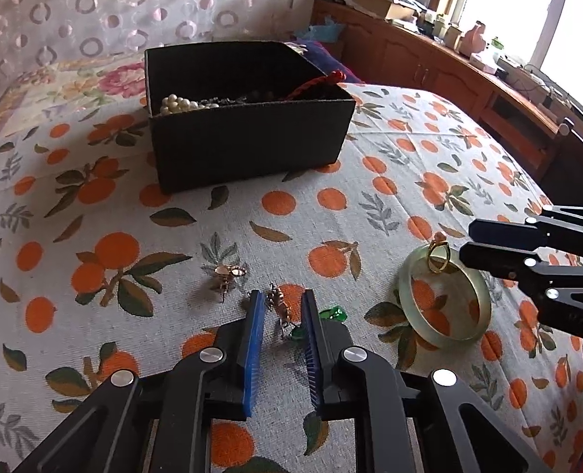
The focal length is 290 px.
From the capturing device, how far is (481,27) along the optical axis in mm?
987

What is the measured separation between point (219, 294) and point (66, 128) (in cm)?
21.7

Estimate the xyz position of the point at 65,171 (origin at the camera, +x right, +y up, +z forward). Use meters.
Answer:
(-0.167, 0.047, 0.164)

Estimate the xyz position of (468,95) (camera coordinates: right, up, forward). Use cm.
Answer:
(82.6, 64.3, 105.4)

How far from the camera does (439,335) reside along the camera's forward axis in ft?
0.461

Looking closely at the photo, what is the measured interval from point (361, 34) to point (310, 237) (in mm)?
1857

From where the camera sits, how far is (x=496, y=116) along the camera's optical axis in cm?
96.7

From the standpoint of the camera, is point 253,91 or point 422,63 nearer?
point 253,91

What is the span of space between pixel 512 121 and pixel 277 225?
1.310 meters

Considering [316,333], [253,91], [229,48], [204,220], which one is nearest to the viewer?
[316,333]

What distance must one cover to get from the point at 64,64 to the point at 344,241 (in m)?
1.399

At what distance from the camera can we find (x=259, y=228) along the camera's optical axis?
0.167m

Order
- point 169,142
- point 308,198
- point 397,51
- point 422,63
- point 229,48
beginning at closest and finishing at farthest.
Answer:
point 169,142 → point 308,198 → point 229,48 → point 422,63 → point 397,51

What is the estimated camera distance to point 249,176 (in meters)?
0.187

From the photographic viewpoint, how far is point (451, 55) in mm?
1044

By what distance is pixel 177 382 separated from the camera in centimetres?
6.6

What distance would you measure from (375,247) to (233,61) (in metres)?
0.199

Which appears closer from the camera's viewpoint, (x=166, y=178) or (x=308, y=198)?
(x=166, y=178)

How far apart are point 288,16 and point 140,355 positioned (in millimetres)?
2287

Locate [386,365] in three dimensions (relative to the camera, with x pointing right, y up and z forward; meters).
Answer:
(0.027, -0.036, 0.073)

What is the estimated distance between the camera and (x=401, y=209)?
7.91 inches

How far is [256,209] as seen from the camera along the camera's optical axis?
17.5 centimetres

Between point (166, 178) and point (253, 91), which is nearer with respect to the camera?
point (166, 178)
